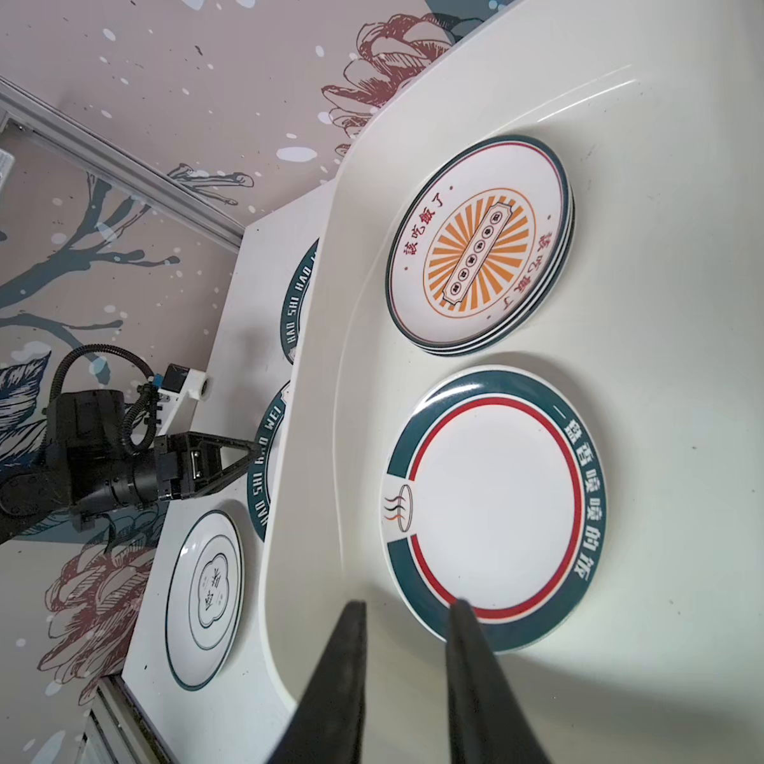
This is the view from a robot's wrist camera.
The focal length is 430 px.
[INFO] forward reach from the jaw tips to the sunburst plate at column 482, row 245: 30.9cm
[INFO] the sunburst plate at column 482, row 245 L/R of the jaws: right
[INFO] the sunburst plate at column 482, row 245 up/down offset (gripper frame): 1.6cm up
